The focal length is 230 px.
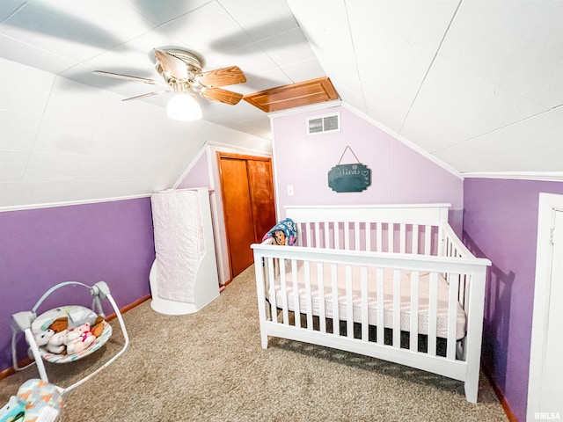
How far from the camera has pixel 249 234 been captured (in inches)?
140

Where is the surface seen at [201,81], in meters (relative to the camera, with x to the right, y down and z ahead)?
(-0.48, -0.77, 1.36)

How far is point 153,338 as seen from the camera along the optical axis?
204 cm

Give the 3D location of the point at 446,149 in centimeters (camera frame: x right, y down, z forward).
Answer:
(112, -42, 156)

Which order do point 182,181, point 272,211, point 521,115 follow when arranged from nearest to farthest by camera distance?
point 521,115
point 182,181
point 272,211

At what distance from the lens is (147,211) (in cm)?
281

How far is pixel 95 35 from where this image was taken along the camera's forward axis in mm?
1098

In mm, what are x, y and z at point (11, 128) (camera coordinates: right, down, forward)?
(-1640, -500, 1393)

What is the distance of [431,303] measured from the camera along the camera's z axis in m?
1.31

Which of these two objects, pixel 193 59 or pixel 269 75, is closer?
pixel 193 59

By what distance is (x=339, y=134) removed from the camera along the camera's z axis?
7.63 ft

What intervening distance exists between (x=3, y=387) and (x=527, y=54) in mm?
3193

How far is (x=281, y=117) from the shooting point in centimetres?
252

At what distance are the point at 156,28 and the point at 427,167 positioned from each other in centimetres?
222

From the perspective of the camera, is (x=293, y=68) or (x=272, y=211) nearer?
(x=293, y=68)

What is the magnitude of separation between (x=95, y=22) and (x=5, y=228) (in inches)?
70.3

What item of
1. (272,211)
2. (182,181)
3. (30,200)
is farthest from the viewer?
(272,211)

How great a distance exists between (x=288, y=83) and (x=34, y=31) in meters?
1.43

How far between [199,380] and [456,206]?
2509 mm

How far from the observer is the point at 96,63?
1.32 meters

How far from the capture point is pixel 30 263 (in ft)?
6.20

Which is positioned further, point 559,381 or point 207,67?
point 207,67

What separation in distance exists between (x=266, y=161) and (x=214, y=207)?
1.62 metres
